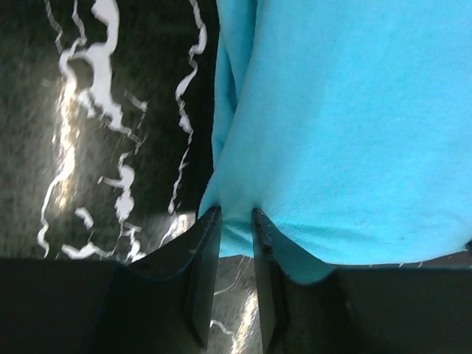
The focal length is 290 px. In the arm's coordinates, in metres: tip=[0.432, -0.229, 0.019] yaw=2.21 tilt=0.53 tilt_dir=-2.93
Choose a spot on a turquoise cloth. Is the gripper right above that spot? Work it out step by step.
Turquoise cloth: at (343, 125)
Where the gripper would land: (233, 216)
Offset right in the picture ~ 0.057 m
Offset up in the picture ~ 0.045 m
Picture right, in the arm's axes = (cos(yaw), sin(yaw)) = (cos(2.21), sin(2.21)) = (-0.597, 0.803)
Picture up, in the arm's axes = (-sin(yaw), cos(yaw)) = (-0.803, -0.597)
Move = offset right * picture right + offset up * picture up = 0.057 * (-0.597, 0.803) + 0.045 * (-0.803, -0.597) = (-0.070, 0.019) m
Target = tip + move = (0.432, -0.229) + (-0.070, 0.019) = (0.362, -0.210) m
Length of the move = sqrt((-0.070)**2 + 0.019**2) = 0.073 m
Lined up (within 0.02 m)? 0.073 >= 0.02, so no
